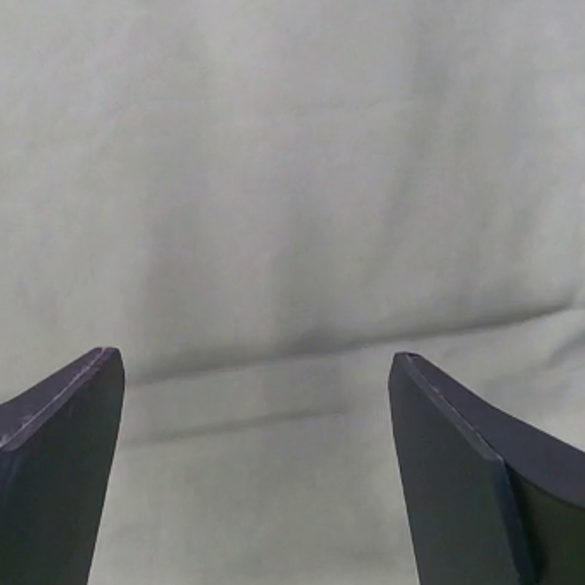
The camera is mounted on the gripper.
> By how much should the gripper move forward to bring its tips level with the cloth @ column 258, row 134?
Approx. 102 millimetres
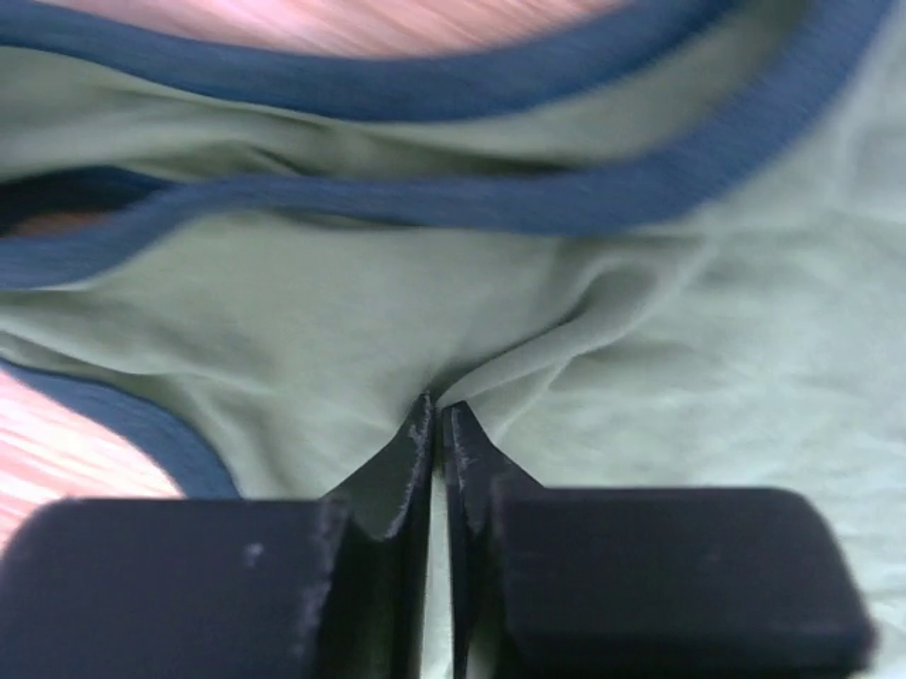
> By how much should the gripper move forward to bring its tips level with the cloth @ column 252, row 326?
Approx. 18 millimetres
